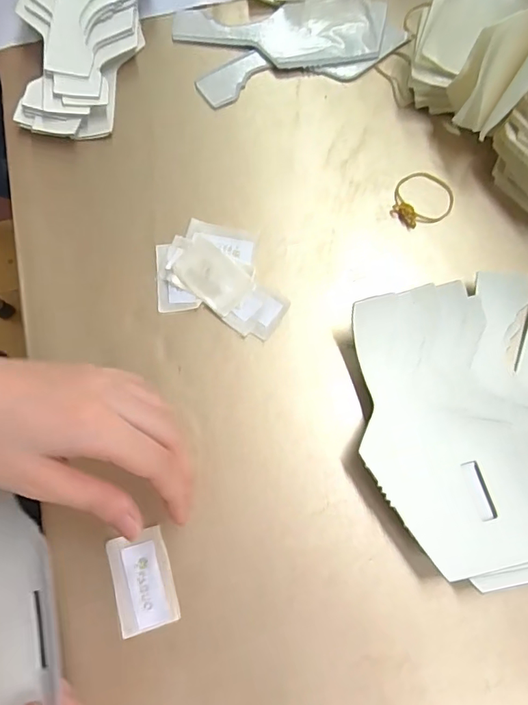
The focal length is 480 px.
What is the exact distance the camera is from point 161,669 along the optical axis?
0.894 feet

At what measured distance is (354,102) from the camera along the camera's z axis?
1.291 ft

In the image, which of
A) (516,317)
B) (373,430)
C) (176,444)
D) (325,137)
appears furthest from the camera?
(325,137)

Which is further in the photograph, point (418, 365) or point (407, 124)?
point (407, 124)

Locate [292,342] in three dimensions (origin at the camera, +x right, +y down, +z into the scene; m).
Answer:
(0.020, -0.007, 0.339)

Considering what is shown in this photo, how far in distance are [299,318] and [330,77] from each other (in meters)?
0.21

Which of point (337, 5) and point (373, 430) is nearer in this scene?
point (373, 430)

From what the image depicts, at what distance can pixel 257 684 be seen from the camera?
0.27 meters

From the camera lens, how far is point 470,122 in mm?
353

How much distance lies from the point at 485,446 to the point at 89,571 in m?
0.26

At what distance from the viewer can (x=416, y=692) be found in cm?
27.5

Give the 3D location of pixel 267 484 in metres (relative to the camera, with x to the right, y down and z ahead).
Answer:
(0.002, 0.085, 0.309)

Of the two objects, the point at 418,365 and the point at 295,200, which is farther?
the point at 295,200

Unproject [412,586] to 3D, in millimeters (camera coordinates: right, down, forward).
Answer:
(90, 142, 292)

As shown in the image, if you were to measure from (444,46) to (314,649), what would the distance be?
42.3 cm

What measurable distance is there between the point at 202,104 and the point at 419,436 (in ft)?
1.02

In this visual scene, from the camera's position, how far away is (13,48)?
409 millimetres

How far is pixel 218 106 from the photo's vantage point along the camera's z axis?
394mm

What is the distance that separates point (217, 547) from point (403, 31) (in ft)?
1.43

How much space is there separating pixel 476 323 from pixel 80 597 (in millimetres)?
310

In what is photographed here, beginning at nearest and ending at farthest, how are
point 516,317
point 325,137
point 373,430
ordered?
1. point 373,430
2. point 516,317
3. point 325,137

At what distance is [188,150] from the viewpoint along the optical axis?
1.249ft

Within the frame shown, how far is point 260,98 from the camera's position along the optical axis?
0.40 metres
